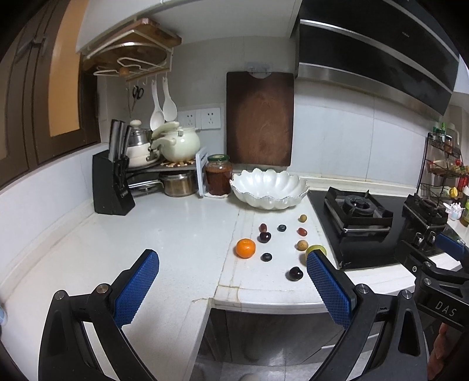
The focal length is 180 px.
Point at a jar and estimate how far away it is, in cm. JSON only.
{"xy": [218, 178], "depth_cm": 64.9}
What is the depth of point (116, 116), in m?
0.630
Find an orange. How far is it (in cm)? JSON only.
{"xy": [245, 247], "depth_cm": 38.0}
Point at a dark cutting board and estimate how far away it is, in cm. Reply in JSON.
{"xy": [260, 122], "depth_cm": 65.7}
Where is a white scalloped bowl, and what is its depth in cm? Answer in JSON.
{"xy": [270, 189], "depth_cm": 70.8}
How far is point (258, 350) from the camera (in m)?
0.426
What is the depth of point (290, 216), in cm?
54.4
